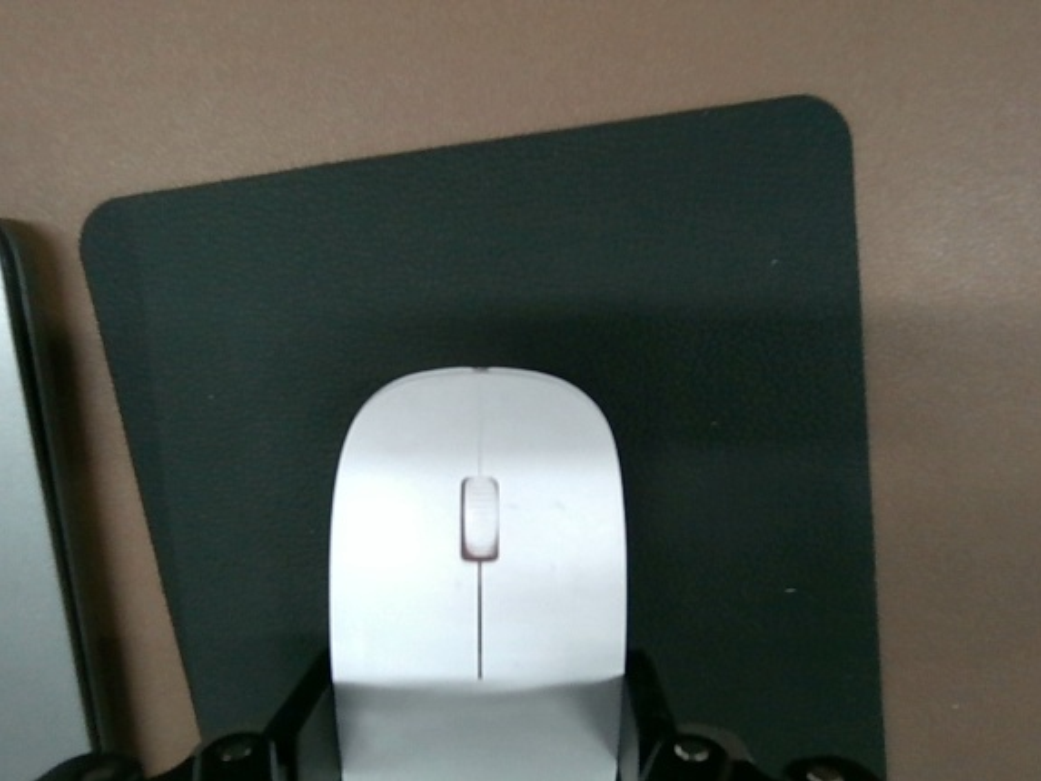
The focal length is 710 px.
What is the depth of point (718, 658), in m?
0.166
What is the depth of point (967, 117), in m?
0.147
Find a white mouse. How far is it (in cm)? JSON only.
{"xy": [478, 567], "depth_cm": 13.5}
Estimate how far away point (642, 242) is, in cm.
14.9
